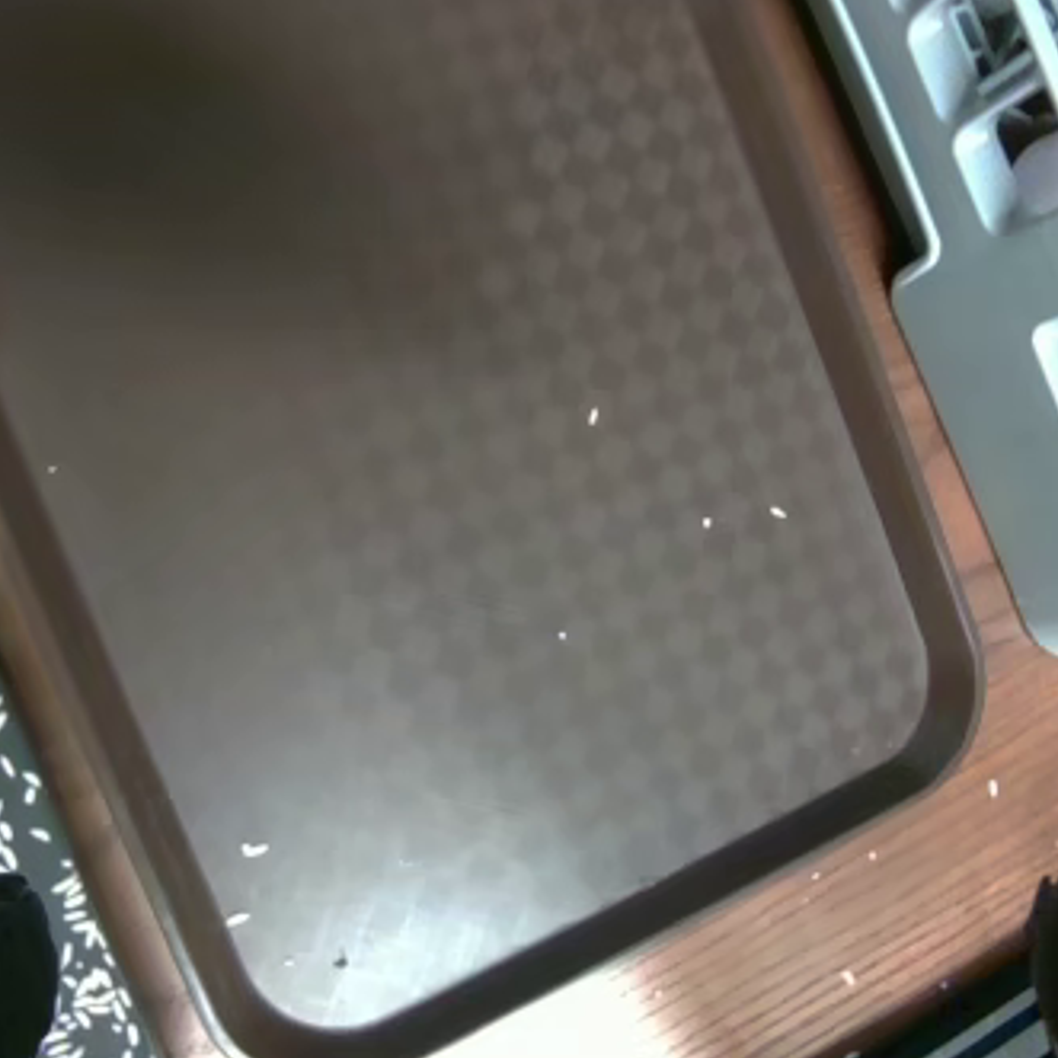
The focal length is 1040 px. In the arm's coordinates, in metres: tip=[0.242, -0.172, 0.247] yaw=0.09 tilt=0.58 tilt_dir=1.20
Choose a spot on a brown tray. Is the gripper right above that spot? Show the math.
Brown tray: at (359, 266)
Where the gripper would land: (311, 703)
Offset right in the image: about 0.012 m
Offset up in the image: about 0.145 m
Image right, in the arm's axes = (cos(yaw), sin(yaw)) = (cos(0.09), sin(0.09)) = (0.996, 0.090)
Image up, in the arm's axes = (-sin(yaw), cos(yaw)) = (-0.090, 0.996)
Move = offset right * image right + offset up * image up = 0.012 * (0.996, 0.090) + 0.145 * (-0.090, 0.996) = (-0.001, 0.145) m
Target = tip + move = (0.242, -0.172) + (-0.001, 0.145) = (0.241, -0.027) m
Length of the move = sqrt((-0.001)^2 + 0.145^2) = 0.145 m
Lined up (within 0.02 m)? 0.145 >= 0.02, so no
